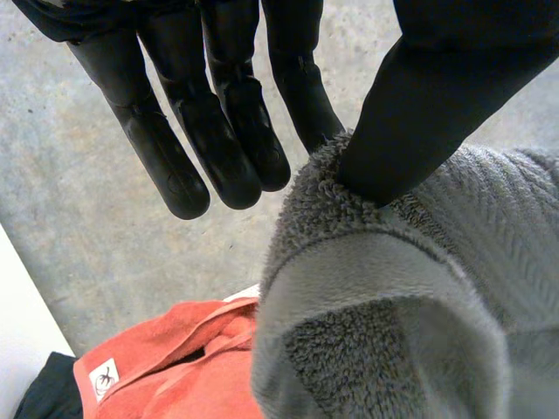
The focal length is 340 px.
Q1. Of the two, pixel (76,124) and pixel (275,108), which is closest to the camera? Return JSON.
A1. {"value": "pixel (76,124)"}

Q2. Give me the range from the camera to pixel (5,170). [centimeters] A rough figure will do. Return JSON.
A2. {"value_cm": 60}

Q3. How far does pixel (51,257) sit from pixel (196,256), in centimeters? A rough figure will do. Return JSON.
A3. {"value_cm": 27}

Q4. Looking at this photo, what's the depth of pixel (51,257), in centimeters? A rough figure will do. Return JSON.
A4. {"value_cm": 63}

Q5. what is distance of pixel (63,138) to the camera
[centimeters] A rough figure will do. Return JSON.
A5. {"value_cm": 61}

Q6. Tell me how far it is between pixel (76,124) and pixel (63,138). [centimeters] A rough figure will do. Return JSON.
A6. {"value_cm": 3}

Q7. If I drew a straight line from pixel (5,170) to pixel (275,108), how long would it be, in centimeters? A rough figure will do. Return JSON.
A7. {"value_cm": 51}

